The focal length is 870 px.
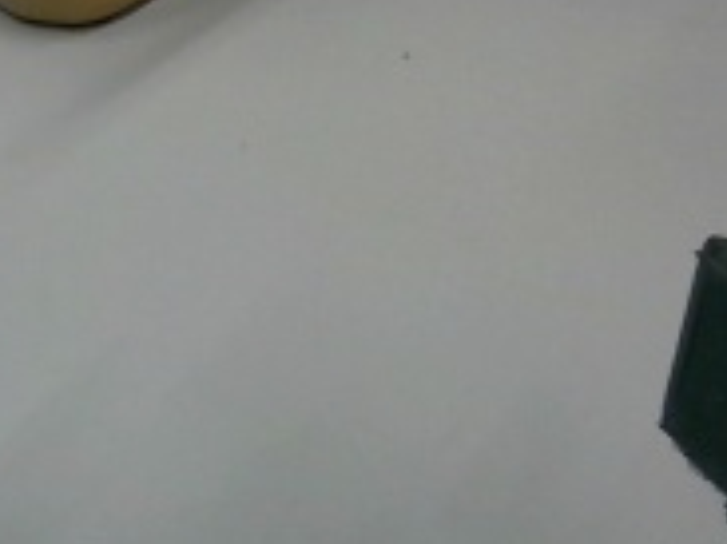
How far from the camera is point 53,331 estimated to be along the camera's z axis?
17.9cm

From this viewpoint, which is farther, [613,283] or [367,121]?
[367,121]

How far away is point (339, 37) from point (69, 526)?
0.177 m

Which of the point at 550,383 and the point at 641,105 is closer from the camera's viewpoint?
the point at 550,383

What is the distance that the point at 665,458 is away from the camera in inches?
6.35

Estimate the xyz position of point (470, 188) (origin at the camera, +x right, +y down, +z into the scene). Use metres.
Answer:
(0.025, -0.020, 0.217)

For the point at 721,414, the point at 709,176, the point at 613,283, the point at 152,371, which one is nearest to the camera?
the point at 721,414

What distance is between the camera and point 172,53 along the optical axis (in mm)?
264

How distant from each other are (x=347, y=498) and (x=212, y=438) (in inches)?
1.11

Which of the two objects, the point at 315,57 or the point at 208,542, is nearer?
the point at 208,542

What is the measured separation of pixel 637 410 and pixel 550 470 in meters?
0.022

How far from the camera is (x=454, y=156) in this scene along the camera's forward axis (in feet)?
0.740

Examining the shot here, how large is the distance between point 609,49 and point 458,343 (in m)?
0.124

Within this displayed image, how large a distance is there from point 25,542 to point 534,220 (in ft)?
0.430

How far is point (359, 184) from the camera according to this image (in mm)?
217

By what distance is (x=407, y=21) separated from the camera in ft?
0.907

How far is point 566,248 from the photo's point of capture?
20.1cm

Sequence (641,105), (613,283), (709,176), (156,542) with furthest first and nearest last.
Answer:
1. (641,105)
2. (709,176)
3. (613,283)
4. (156,542)

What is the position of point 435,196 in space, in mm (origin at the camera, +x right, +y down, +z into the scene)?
(16, -18, 214)

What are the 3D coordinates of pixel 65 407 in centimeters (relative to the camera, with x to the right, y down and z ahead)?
(-6.0, 2.7, 16.5)

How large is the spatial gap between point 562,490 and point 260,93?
0.470 feet

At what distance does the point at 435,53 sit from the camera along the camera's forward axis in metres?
0.262

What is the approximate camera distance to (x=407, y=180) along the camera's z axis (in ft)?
0.716
